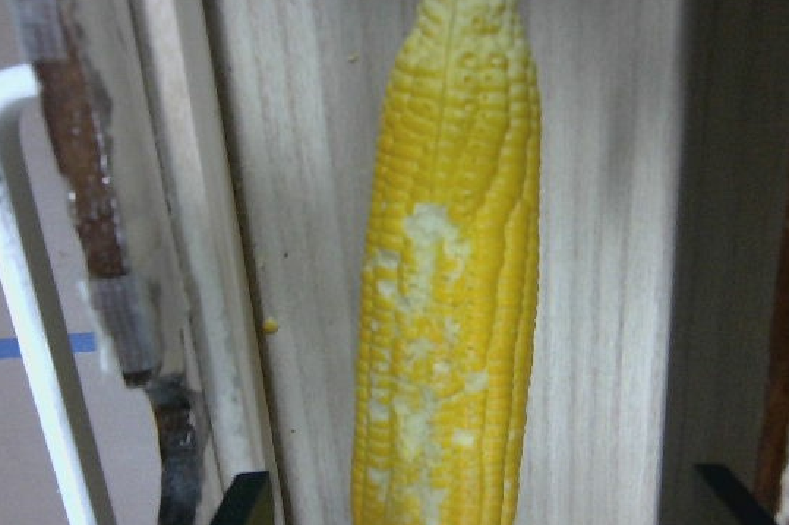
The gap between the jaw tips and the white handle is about 14 cm.
